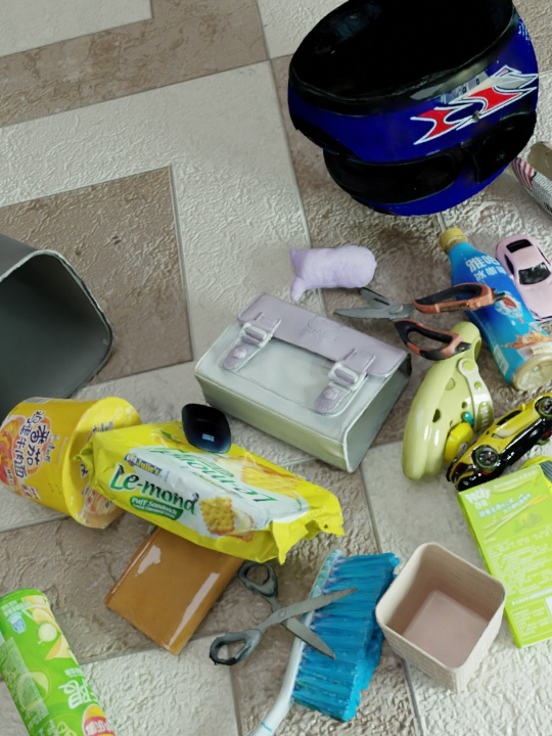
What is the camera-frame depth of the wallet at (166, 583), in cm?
96.0
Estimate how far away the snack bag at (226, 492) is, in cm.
94.4
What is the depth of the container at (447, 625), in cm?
85.0
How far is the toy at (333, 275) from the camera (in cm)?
113.2
